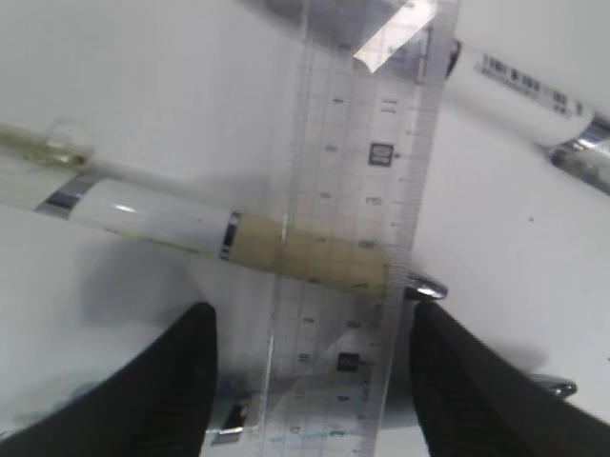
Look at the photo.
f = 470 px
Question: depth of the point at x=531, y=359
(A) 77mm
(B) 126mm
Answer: B

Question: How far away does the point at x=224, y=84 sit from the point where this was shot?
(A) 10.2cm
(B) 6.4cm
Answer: A

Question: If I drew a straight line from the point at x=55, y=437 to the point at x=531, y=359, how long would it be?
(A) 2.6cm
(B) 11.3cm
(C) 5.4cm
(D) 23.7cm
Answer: B

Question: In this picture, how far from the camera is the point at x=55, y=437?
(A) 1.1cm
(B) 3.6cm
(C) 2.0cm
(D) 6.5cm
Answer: D

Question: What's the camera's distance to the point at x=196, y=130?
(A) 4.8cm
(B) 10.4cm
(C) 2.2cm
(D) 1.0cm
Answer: B

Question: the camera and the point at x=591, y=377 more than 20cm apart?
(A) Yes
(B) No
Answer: B

